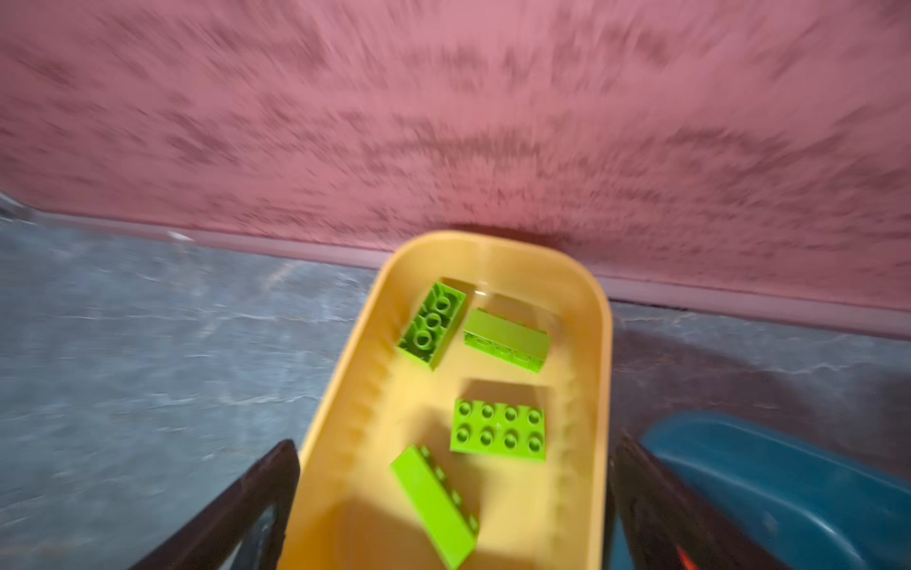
lateral correction for the teal tub seen at (789, 469): right
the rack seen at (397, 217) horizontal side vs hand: rack not found
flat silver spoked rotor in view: N
